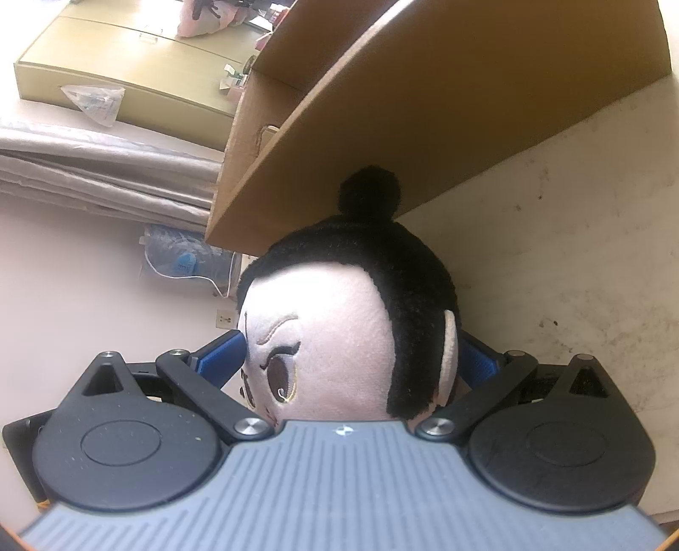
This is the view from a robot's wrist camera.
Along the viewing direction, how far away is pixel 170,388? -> approximately 0.080 meters
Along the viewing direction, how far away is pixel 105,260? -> approximately 1.113 meters
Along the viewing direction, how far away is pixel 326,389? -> approximately 0.101 meters
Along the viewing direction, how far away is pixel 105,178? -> approximately 0.879 meters
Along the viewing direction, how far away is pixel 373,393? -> approximately 0.098 meters
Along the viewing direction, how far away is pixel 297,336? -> approximately 0.109 meters
